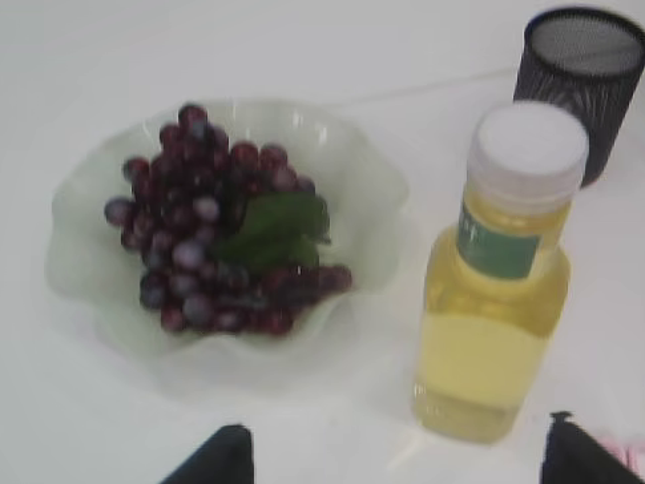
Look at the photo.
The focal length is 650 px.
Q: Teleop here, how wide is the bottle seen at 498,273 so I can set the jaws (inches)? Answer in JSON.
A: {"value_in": 2.3}
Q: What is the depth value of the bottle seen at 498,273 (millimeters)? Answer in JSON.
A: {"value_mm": 253}
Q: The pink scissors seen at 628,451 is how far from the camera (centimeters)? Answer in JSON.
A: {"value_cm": 36.9}
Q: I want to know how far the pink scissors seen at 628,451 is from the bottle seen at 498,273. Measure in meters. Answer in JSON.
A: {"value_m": 0.176}
